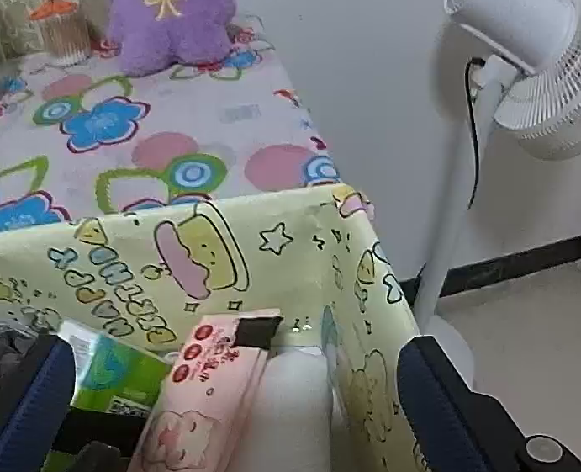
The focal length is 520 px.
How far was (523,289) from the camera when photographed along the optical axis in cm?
119.9

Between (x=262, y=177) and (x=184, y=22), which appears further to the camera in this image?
(x=184, y=22)

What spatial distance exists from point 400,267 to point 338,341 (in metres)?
0.854

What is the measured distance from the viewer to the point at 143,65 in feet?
1.598

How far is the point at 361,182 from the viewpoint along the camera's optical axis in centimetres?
86.8

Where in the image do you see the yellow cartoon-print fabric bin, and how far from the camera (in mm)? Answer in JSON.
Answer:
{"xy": [155, 255], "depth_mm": 198}

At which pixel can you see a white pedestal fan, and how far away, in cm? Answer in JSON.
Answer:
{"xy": [551, 53], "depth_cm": 54.1}

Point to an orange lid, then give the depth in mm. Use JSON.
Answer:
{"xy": [53, 9], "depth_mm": 471}

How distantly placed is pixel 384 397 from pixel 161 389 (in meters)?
0.084

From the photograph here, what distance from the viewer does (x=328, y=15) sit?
65.8 centimetres

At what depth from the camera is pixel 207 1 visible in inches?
19.05

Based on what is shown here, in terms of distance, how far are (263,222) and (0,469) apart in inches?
5.58

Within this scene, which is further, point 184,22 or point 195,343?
point 184,22

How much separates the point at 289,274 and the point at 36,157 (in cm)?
29.1

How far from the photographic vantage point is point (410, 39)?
710 mm

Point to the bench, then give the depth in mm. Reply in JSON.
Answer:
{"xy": [113, 154], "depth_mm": 392}

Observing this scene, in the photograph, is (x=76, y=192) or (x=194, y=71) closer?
(x=76, y=192)

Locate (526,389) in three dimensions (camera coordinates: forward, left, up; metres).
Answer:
(1.006, -0.515, -0.332)

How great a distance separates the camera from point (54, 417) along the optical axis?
0.093 meters

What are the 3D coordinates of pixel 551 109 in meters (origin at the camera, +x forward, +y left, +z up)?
(0.538, -0.307, 0.141)

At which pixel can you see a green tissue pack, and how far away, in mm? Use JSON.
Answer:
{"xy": [113, 377], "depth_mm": 171}

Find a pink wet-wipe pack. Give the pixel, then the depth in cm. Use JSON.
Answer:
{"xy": [198, 432], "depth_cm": 16.9}

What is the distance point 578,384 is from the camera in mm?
997
